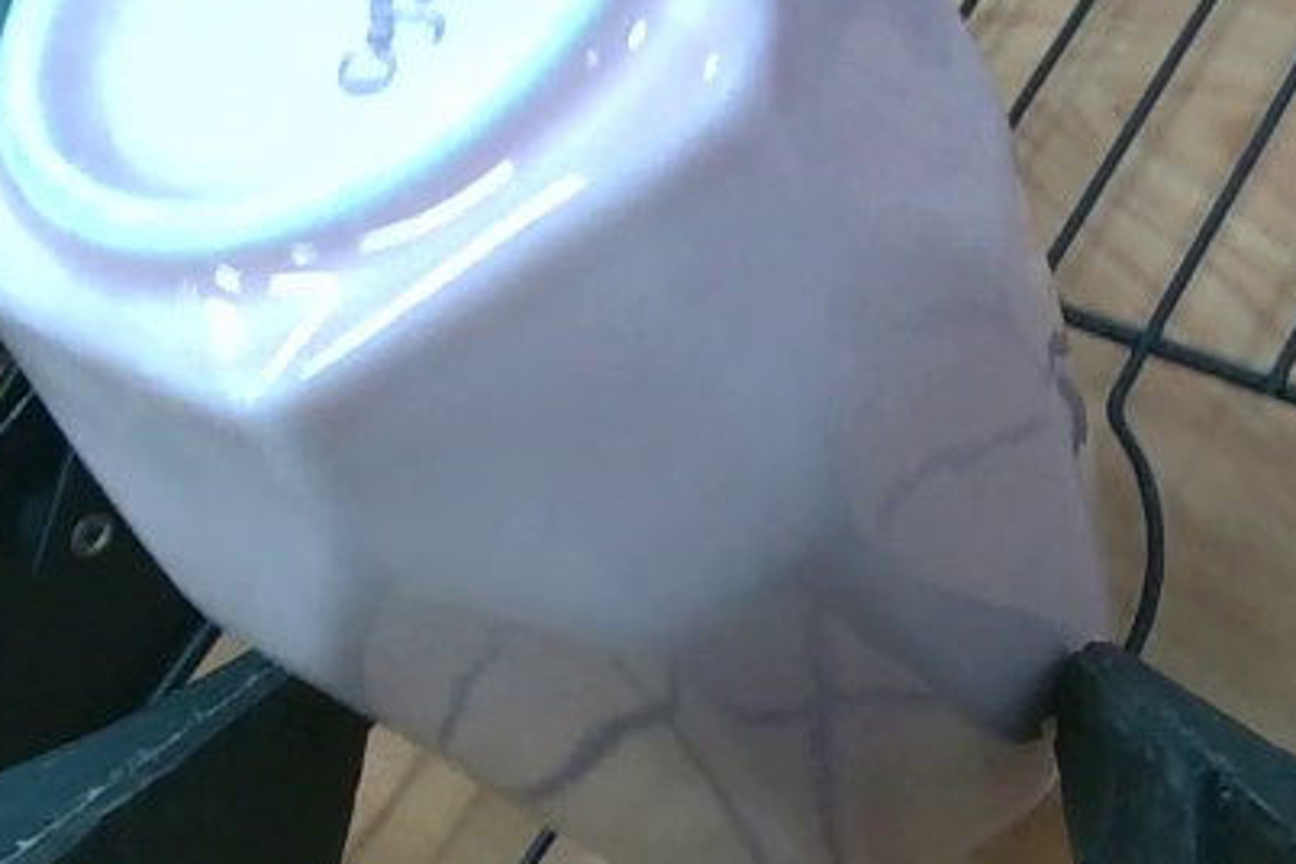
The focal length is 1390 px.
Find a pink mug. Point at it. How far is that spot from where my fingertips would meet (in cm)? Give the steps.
Where the fingertips would meet: at (707, 660), depth ≈ 14.9 cm
Pink mug: at (498, 259), depth ≈ 7.6 cm
Ahead = object depth - fingertip depth = 7.6 - 14.9 = -7.3 cm
Right of the fingertips ≈ -0.9 cm
Down from the fingertips ≈ -3.1 cm
Distance = √(ahead² + right² + down²) = √((-7.3)² + (-0.9)² + (-3.1)²) = 8.0 cm
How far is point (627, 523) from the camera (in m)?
0.09
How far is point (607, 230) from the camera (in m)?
0.08
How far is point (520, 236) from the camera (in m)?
0.08
